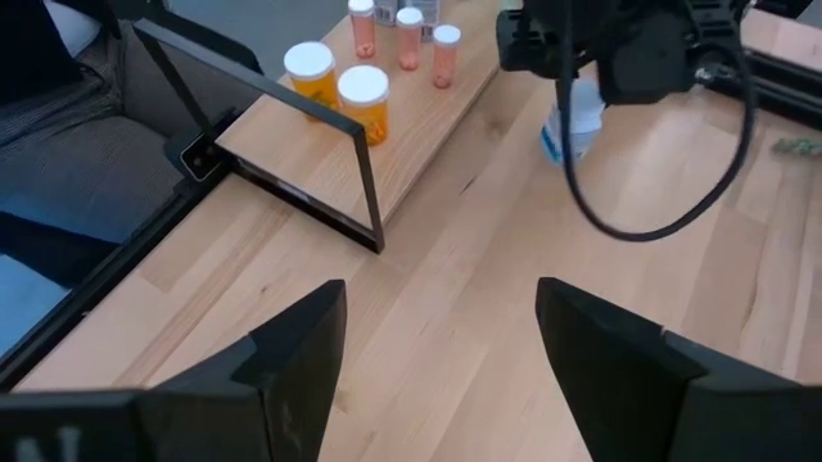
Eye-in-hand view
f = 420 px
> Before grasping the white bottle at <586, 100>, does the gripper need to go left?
nope
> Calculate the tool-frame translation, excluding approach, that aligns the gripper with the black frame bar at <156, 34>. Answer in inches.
7.6 in to the left and 3.2 in up
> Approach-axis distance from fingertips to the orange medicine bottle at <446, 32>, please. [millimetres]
approx. 358 mm
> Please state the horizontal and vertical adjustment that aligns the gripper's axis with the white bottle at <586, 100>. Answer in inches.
6.1 in to the right and 1.2 in up
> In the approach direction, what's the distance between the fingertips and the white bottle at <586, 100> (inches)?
approx. 12.3 in
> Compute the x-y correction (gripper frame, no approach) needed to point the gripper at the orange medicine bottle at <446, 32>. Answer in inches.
0.9 in to the right and 3.7 in up
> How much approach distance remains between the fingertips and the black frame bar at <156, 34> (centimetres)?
approx. 22.8 cm
